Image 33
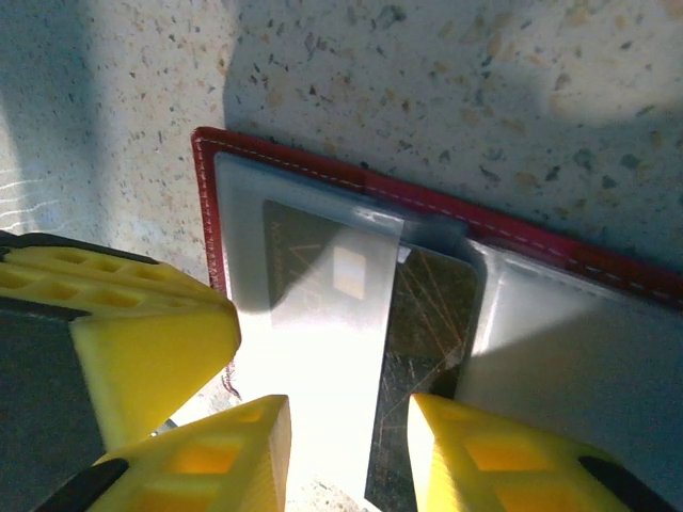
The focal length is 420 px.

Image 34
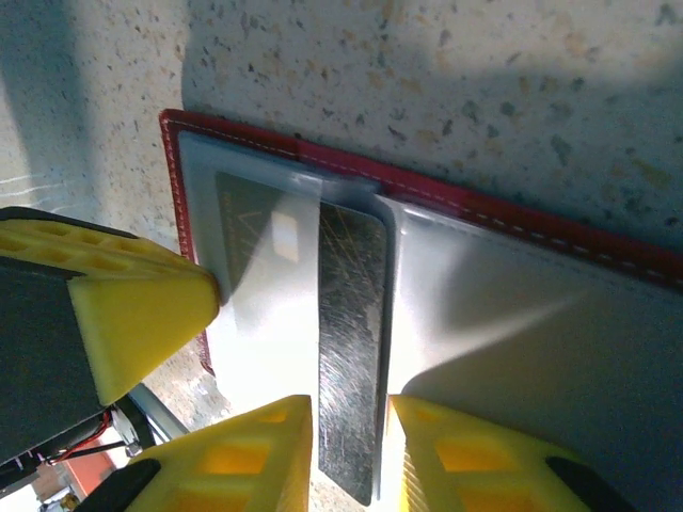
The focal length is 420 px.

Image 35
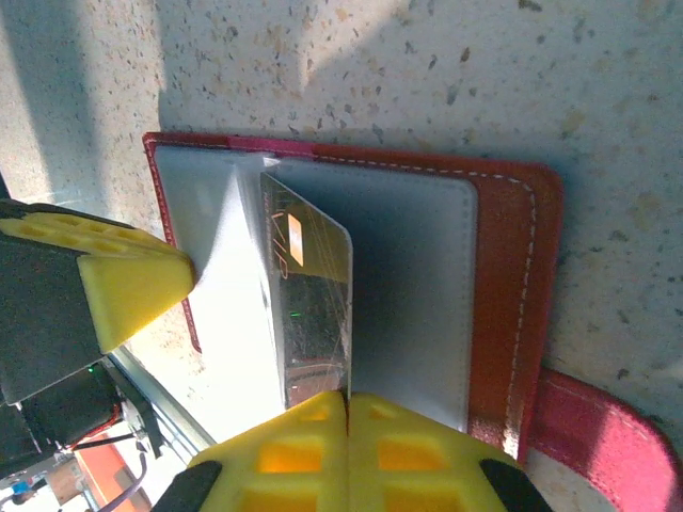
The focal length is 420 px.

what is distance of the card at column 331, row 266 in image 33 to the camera around 97 millimeters
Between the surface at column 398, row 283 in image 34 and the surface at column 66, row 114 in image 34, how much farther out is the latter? around 116 millimeters
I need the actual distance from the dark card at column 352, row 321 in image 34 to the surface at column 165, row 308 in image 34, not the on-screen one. around 54 millimeters
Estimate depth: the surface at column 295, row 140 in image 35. around 112 millimeters
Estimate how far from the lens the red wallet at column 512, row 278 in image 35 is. around 76 millimeters
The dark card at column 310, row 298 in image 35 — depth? around 107 millimeters
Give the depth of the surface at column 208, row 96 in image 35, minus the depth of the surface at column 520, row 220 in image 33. 61 millimeters
